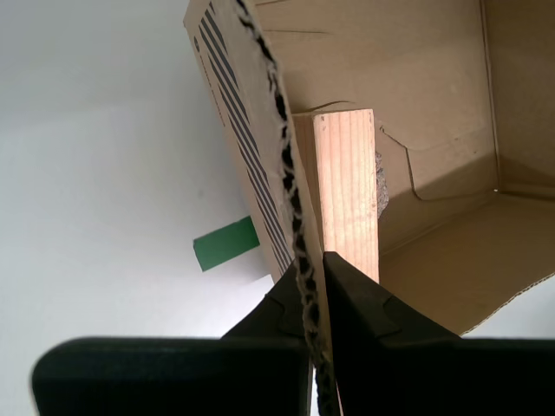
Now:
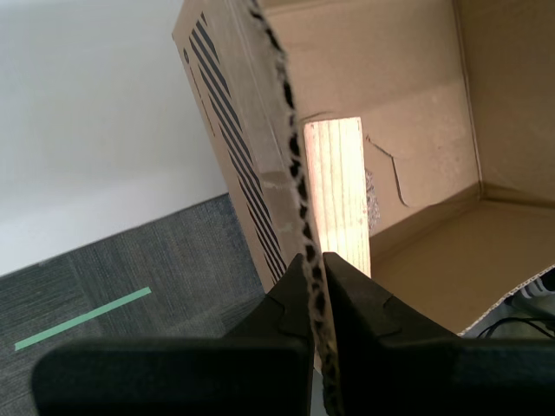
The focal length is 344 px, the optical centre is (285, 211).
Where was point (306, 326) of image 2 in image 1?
on the gripper
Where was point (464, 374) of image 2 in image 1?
on the gripper
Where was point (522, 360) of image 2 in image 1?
on the gripper
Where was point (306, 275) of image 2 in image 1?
on the gripper
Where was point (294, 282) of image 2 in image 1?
on the gripper
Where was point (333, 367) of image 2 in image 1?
on the gripper
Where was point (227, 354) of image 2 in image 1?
on the gripper
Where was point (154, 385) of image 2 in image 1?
on the gripper
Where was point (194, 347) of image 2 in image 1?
on the gripper
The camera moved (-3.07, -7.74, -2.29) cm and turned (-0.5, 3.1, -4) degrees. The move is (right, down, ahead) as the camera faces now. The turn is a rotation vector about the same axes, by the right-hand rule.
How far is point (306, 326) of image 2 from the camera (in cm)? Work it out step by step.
Same point in image 1: it moves with the camera, so can't triangulate
Depth ≈ 6.1 cm
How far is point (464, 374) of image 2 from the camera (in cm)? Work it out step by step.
Same point in image 1: it moves with the camera, so can't triangulate
Depth ≈ 3.6 cm
